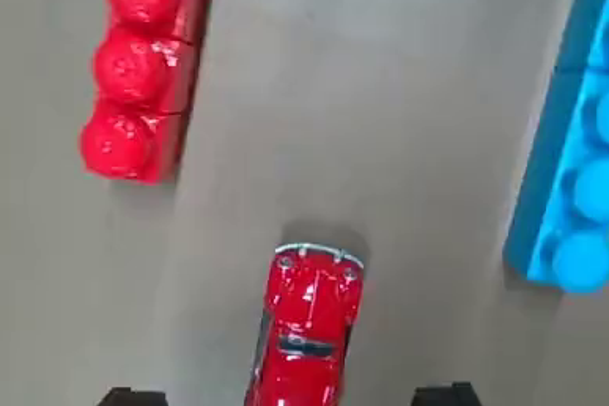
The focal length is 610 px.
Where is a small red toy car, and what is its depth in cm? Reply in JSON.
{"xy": [313, 287], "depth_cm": 27.7}
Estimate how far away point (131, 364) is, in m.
0.31
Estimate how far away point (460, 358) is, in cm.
31.7
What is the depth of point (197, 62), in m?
0.29
